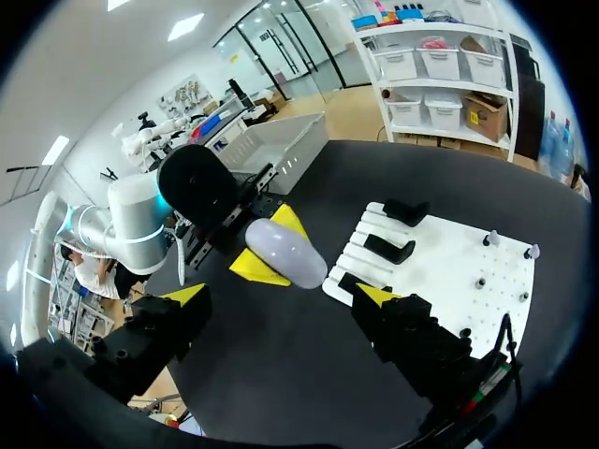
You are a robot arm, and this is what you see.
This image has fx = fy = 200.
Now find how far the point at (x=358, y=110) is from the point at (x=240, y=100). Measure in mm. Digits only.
2586
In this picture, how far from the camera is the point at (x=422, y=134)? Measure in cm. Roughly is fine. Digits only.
129
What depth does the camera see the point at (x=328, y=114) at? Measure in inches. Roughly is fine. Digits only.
98
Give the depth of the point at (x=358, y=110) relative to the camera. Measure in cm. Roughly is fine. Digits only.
215
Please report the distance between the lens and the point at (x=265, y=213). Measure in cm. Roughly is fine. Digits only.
17
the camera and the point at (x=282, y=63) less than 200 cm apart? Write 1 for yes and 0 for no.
0
